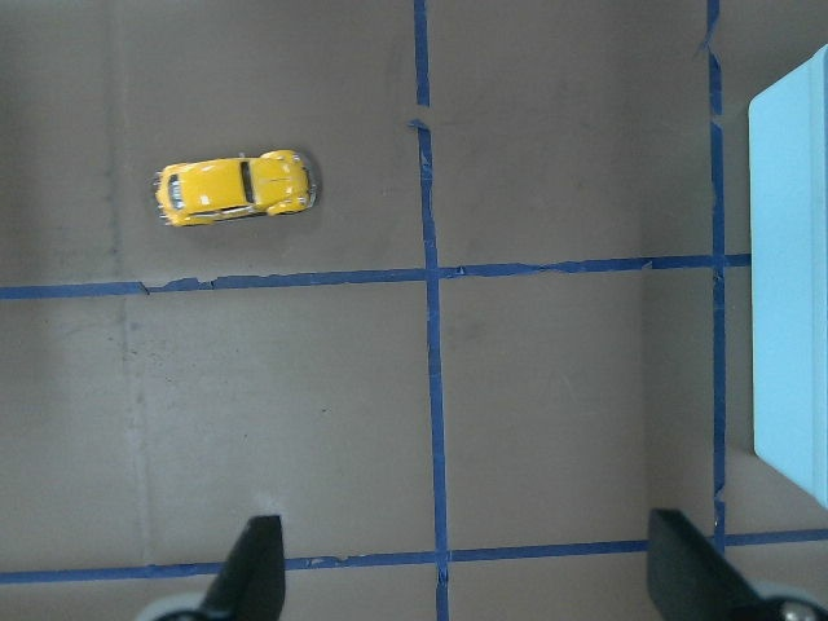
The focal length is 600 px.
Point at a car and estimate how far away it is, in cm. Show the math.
Pixel: (230, 188)
Edge pixels: (155, 198), (313, 177)
Size in pixels = √((313 − 155)² + (198 − 177)²) = 159 px
Real size ≈ 12.5 cm
Depth = focal length × real size ÷ size in pixels = 600 × 12.5 ÷ 159 = 47.2 cm
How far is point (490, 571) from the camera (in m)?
0.51
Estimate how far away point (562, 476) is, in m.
0.51
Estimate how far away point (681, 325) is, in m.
0.50
